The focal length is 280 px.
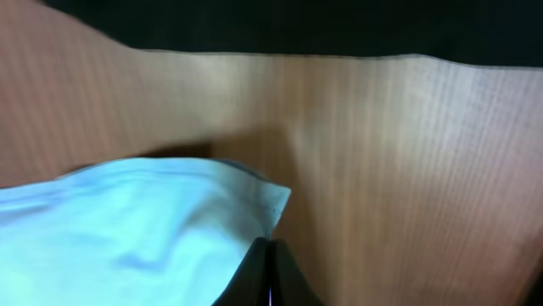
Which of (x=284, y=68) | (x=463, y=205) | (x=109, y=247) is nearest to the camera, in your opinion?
(x=284, y=68)

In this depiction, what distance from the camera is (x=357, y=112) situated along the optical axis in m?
0.160

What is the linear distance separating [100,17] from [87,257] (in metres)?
0.182

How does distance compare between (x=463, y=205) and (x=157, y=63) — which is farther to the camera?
(x=463, y=205)

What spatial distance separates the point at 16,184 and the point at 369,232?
25.8 cm

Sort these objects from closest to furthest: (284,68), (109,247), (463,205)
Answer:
(284,68)
(463,205)
(109,247)

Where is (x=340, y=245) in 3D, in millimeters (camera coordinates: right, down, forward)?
(53, 69, 205)

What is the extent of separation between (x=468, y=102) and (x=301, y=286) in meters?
0.153

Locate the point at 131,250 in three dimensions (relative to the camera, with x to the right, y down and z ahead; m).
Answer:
(-0.106, 0.076, 0.211)

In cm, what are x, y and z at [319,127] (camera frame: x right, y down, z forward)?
(3.0, -1.5, 16.5)

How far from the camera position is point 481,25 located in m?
0.131

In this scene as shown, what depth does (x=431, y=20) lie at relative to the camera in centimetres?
13.1

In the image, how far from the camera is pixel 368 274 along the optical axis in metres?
0.216

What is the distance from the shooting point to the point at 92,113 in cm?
17.0

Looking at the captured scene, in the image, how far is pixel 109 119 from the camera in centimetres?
17.1

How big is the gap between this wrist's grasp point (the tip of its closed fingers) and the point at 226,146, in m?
0.092

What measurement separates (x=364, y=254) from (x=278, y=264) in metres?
0.160

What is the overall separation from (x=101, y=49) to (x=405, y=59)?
167 mm

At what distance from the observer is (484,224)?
0.623 ft

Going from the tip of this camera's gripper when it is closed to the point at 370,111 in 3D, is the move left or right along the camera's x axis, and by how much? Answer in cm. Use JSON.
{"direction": "right", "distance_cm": 5.9}

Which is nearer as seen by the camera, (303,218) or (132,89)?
(132,89)

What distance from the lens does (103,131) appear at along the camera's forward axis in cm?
17.5

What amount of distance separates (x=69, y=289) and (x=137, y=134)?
167mm

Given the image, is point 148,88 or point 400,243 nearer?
point 148,88

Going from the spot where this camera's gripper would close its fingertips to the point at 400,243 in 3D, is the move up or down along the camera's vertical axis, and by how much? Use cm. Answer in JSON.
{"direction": "down", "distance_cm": 3.2}

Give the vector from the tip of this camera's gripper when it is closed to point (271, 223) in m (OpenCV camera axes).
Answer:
(0.002, 0.016, 0.099)

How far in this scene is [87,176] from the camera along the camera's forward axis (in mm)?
188
